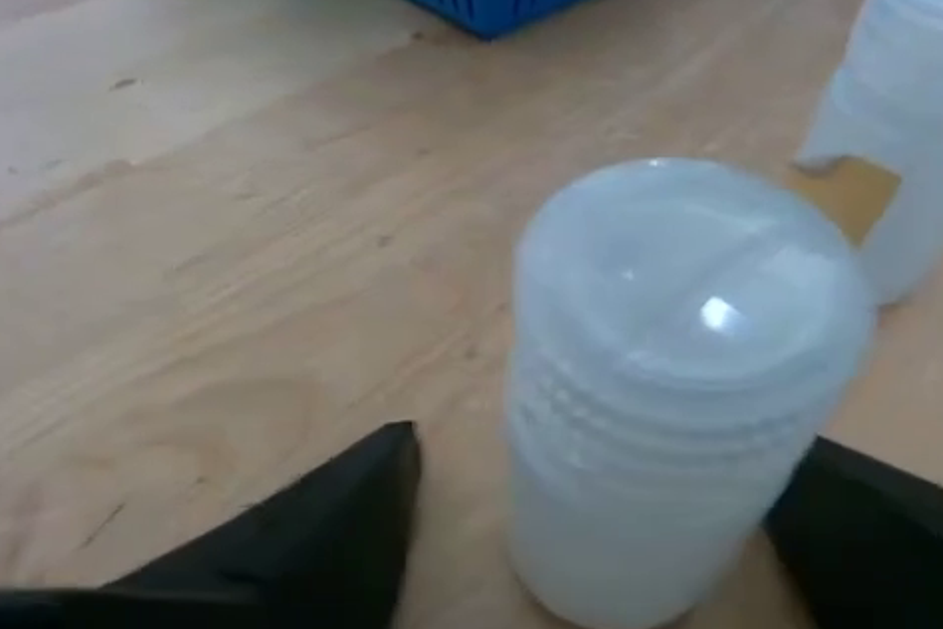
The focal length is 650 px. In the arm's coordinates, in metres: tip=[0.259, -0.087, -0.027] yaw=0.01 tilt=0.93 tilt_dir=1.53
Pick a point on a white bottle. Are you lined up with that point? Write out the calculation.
White bottle: at (683, 395)
Spot straight below the gripper: (588, 443)
Gap right in the picture ~ 0.001 m
Gap up in the picture ~ -0.017 m, after correcting for the viewing angle (in raw pixels, the point is above the landing spot)
Picture right, in the arm's axes = (cos(yaw), sin(yaw)) = (cos(0.01), sin(0.01)) = (1.000, 0.010)
Picture up, in the arm's axes = (-sin(yaw), cos(yaw)) = (-0.010, 1.000)
Move = gap right * picture right + gap up * picture up = 0.001 * (1.000, 0.010) + (-0.017) * (-0.010, 1.000) = (0.001, -0.017) m
Target = tip + move = (0.259, -0.087) + (0.001, -0.017) = (0.260, -0.104) m
Distance to move = sqrt(0.001**2 + (-0.017)**2) = 0.017 m
Lined up (within 0.02 m)? 0.017 < 0.02, so yes
